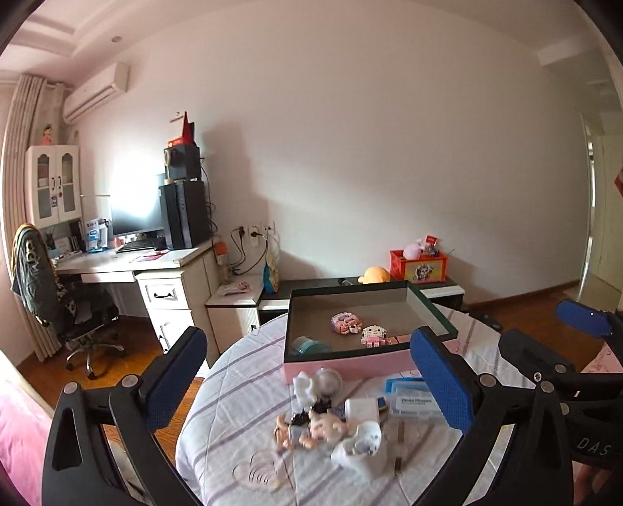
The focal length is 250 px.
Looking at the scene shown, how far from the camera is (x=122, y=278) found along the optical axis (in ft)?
3.35

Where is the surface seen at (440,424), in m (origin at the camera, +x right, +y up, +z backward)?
(0.165, -0.215, -0.223)

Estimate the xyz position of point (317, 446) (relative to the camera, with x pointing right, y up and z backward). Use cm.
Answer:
(0.8, -22.5, -22.1)

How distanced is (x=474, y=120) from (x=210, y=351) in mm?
2324

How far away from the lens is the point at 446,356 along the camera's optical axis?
77 millimetres

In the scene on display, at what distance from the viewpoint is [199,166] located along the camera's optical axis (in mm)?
1312

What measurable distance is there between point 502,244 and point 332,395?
6.394 ft

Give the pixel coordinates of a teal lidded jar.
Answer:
[310,346]

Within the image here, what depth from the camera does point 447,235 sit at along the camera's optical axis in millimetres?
1514

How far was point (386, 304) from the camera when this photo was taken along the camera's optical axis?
549 mm

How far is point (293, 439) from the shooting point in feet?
0.69

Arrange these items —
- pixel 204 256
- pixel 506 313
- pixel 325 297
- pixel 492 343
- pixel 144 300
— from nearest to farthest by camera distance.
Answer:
pixel 492 343, pixel 325 297, pixel 144 300, pixel 204 256, pixel 506 313

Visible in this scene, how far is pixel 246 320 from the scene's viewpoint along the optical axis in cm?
124.2

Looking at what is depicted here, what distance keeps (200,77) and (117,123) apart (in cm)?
81.0

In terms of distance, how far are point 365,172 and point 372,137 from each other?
23.2 centimetres

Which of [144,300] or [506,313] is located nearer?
[144,300]

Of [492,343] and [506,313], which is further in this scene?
[506,313]

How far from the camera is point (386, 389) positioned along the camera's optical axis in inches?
11.90
